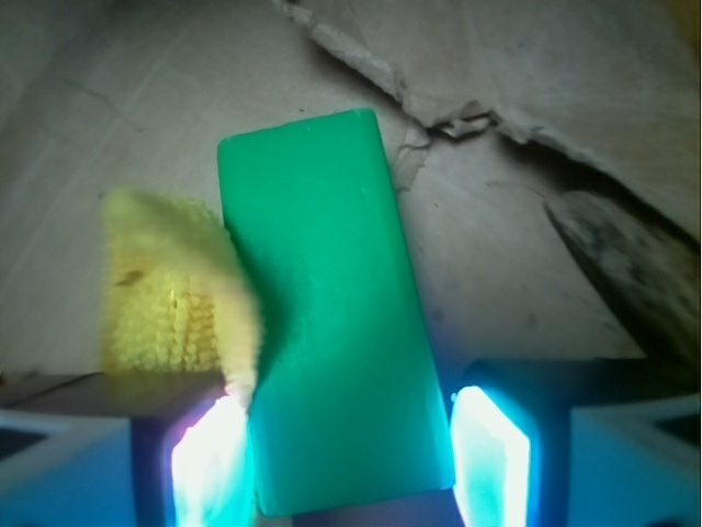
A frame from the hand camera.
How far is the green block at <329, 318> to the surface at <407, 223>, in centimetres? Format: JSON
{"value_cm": 2.9}
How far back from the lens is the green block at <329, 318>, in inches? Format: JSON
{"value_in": 2.4}
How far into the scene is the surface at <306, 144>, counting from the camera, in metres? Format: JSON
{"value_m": 0.067}
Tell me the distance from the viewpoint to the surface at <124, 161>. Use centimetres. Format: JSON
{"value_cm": 8.3}
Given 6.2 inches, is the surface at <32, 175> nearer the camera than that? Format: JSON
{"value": true}
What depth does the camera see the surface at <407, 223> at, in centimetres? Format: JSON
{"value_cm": 7.7}
